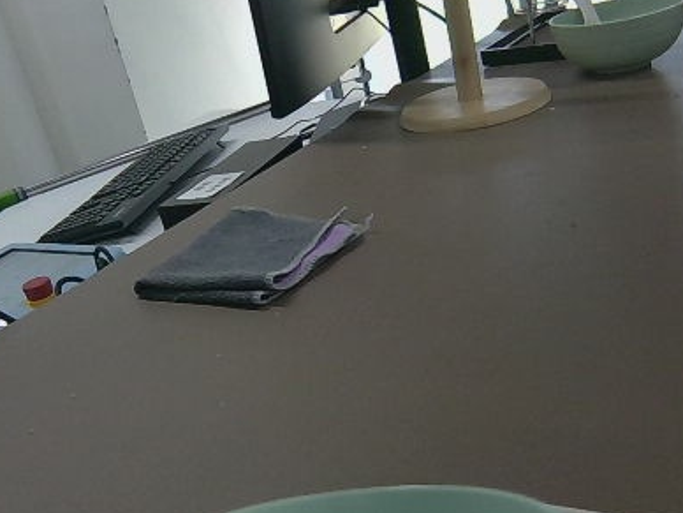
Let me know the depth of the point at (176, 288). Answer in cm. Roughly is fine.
It's 55 centimetres away.
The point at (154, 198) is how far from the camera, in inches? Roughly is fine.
It's about 44 inches away.
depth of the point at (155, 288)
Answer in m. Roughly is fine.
About 0.56 metres.
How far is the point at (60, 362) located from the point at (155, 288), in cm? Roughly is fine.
About 9 centimetres apart.
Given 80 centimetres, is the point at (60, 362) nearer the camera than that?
Yes.
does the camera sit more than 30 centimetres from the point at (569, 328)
Yes.
